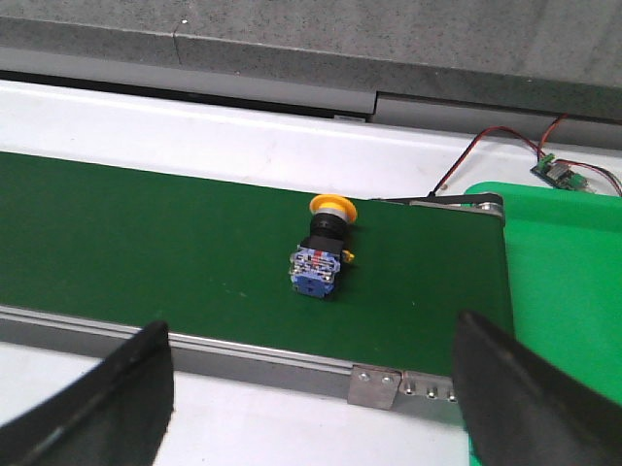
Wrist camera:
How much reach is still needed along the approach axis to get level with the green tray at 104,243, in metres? 0.247m from the fingertips.
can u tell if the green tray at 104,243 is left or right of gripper The answer is left.
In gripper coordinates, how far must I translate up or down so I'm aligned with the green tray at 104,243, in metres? Shift 0.077m down.
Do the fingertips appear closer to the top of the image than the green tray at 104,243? No.
